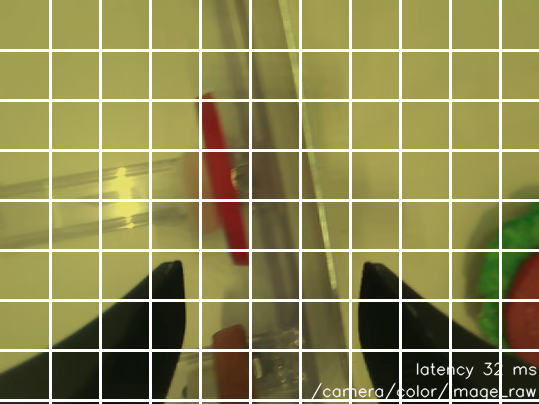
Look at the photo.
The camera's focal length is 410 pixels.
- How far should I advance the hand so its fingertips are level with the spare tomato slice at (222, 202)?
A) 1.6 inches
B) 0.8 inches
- A
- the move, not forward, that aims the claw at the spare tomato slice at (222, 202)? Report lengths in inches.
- left by 0.7 inches, up by 0.2 inches
